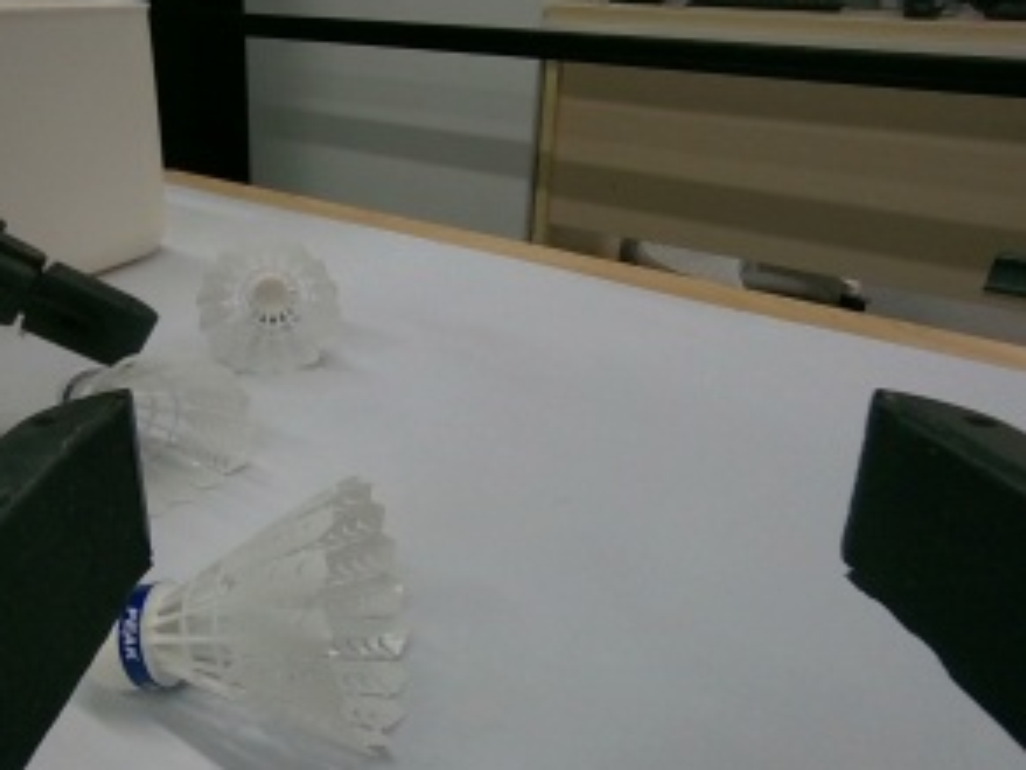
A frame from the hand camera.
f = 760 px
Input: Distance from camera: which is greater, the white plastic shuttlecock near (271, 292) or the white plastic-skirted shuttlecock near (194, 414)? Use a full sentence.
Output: Of the white plastic shuttlecock near (271, 292) and the white plastic-skirted shuttlecock near (194, 414), the more remote from the camera is the white plastic shuttlecock.
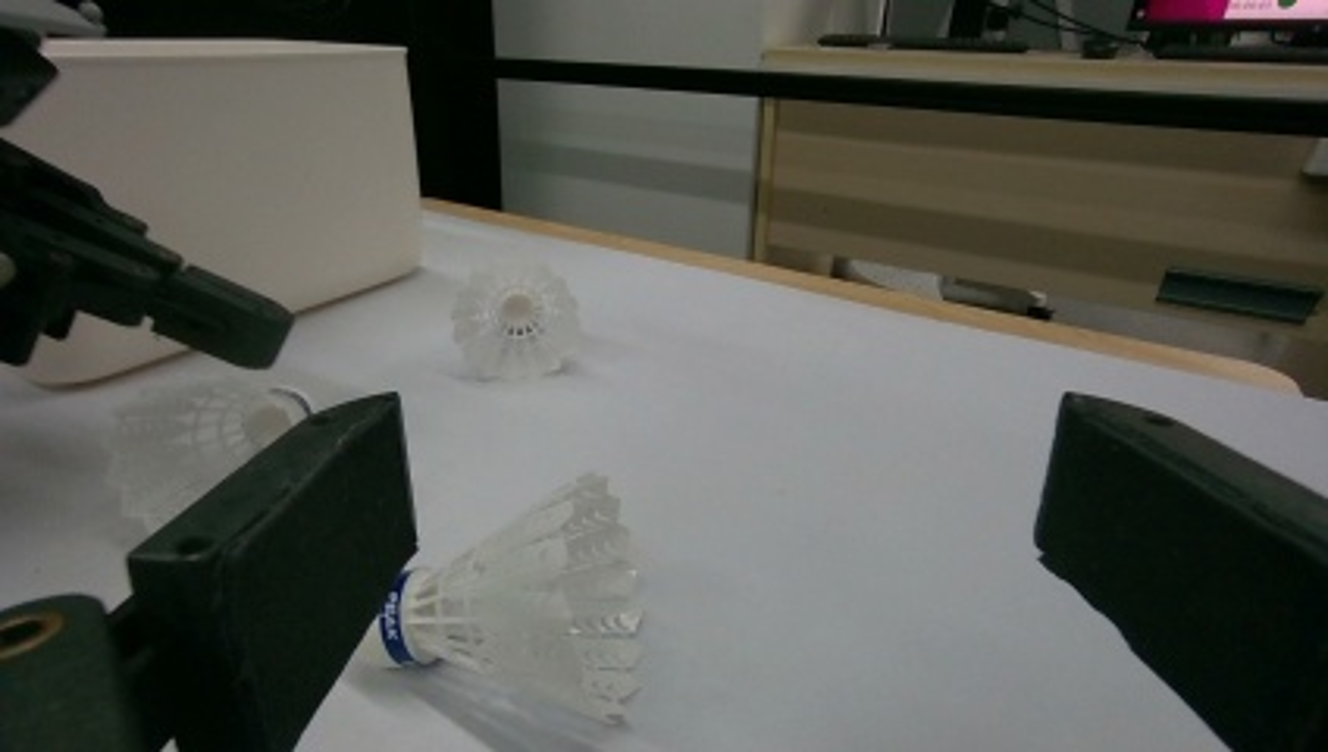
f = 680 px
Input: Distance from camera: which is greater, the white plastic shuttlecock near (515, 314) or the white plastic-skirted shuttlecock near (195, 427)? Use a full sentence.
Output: Of the white plastic shuttlecock near (515, 314) and the white plastic-skirted shuttlecock near (195, 427), the more remote from the camera is the white plastic shuttlecock.
